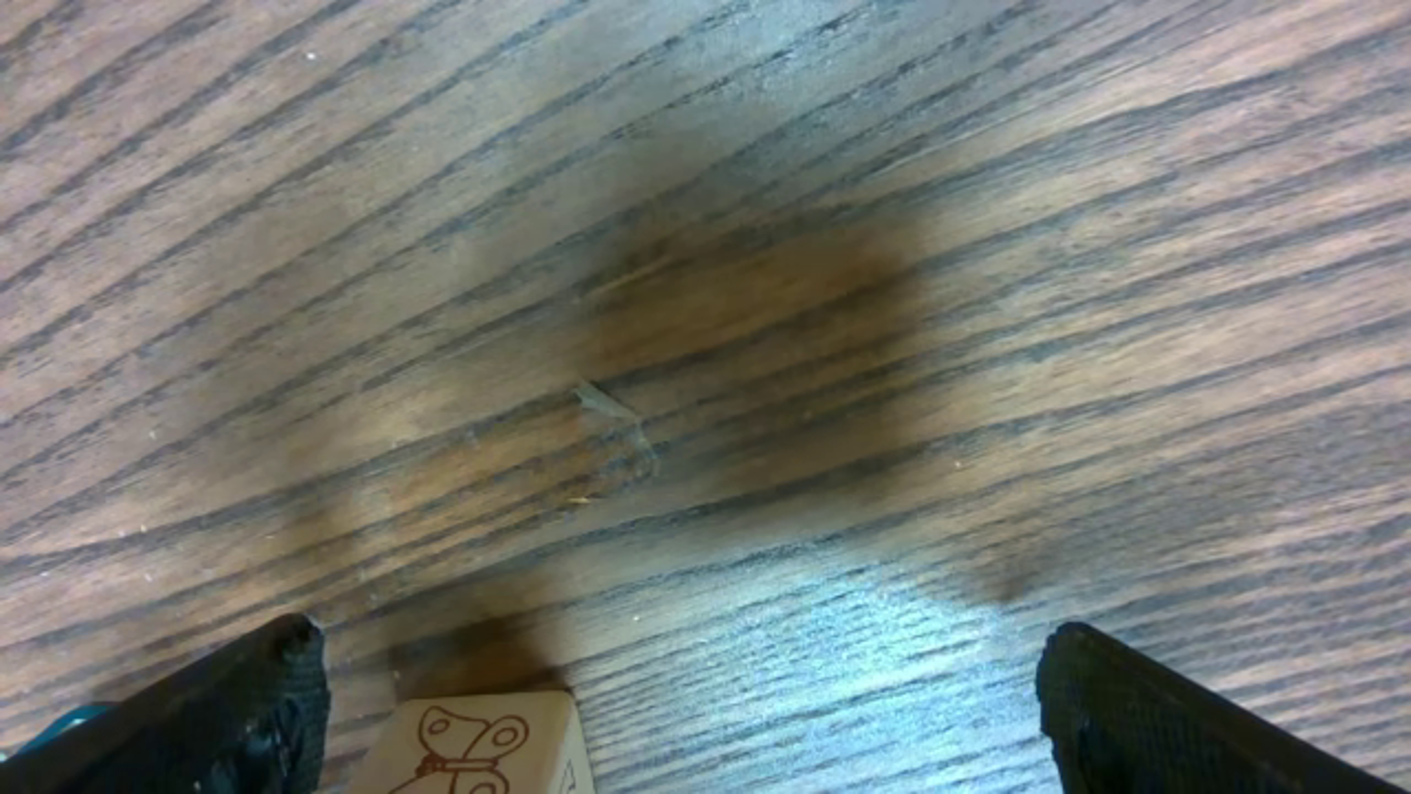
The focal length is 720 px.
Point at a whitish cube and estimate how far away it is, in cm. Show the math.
Pixel: (477, 748)
Opposite edges: (375, 742), (583, 742)
Size in pixels = 583 - 375 = 208 px
Physical size ~ 3.1 cm
Depth = focal length * physical size / size in pixels = 720 * 3.1 / 208 = 10.7 cm
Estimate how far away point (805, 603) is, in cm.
10.8
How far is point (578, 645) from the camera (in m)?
0.112
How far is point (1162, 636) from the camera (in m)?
0.108
